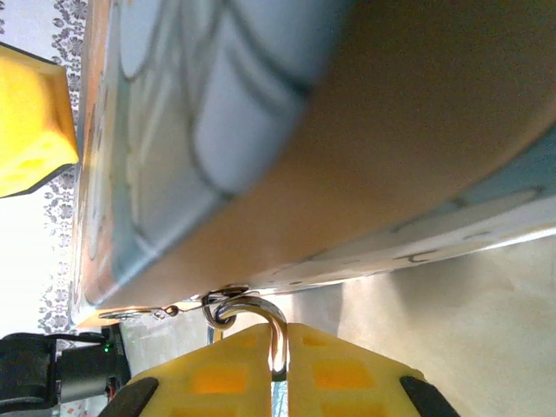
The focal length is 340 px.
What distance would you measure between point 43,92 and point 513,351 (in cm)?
13.1

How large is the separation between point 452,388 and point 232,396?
53 mm

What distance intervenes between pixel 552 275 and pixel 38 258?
0.781m

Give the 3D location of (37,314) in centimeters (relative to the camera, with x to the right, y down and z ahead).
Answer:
(-48.0, 20.3, 67.5)

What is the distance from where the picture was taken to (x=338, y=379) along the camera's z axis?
0.229ft

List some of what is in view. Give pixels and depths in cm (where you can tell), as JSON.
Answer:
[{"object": "key", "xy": [278, 337], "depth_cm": 8.6}, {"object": "small wire ring", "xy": [222, 307]}]

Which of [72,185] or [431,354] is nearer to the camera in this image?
[431,354]

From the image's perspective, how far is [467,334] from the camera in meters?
0.077

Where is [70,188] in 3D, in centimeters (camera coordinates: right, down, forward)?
(-39.4, -4.4, 64.4)

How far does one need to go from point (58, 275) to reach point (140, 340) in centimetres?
43.2

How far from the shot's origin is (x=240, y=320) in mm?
169

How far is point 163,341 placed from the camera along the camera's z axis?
28.1cm

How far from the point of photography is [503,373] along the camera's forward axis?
70 millimetres

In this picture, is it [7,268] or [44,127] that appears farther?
[7,268]

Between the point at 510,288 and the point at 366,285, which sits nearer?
the point at 510,288

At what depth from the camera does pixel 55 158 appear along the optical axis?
11.1cm

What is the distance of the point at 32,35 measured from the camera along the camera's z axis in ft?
1.811

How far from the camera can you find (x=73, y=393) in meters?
0.401
